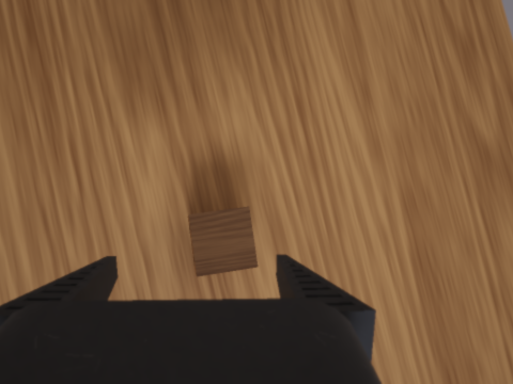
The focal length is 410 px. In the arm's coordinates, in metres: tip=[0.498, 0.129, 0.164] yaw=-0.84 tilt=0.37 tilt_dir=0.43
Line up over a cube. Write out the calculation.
Cube: at (222, 241)
Going straight down, the gripper lands at: (191, 254)
Offset right in the picture ≈ 0.017 m
Offset up in the picture ≈ 0.008 m
Picture right, in the arm's axes = (cos(yaw), sin(yaw)) = (cos(-0.84), sin(-0.84)) = (0.667, -0.745)
Picture up, in the arm's axes = (-sin(yaw), cos(yaw)) = (0.745, 0.667)
Move = offset right * picture right + offset up * picture up = 0.017 * (0.667, -0.745) + 0.008 * (0.745, 0.667) = (0.017, -0.007) m
New position = tip + move = (0.498, 0.129) + (0.017, -0.007) = (0.515, 0.122) m
Length of the move = sqrt(0.017^2 + (-0.007)^2) = 0.018 m
Already lined up (within 0.02 m)? 0.018 < 0.02, so yes
